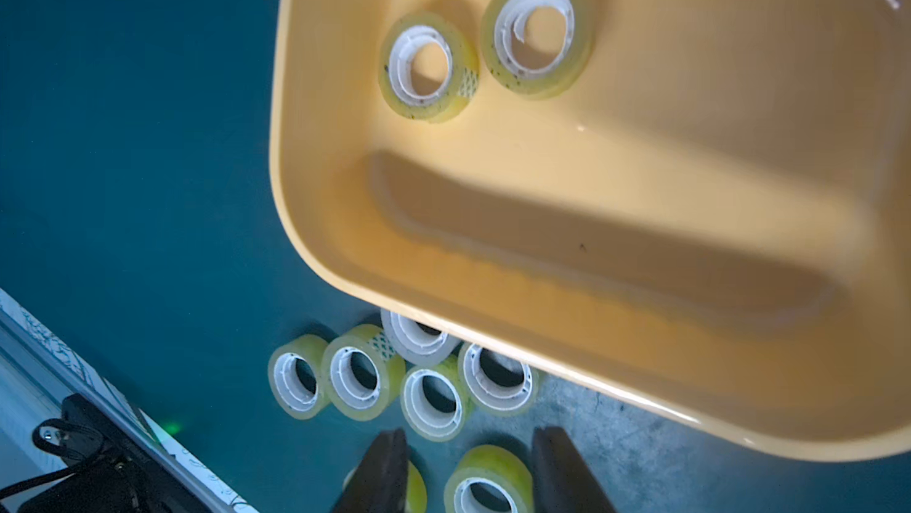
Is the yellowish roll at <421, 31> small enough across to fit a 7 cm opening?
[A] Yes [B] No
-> A
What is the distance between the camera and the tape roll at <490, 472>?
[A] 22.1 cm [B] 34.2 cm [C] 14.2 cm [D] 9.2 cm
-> A
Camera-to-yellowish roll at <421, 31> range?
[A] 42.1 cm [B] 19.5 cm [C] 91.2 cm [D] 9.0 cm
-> B
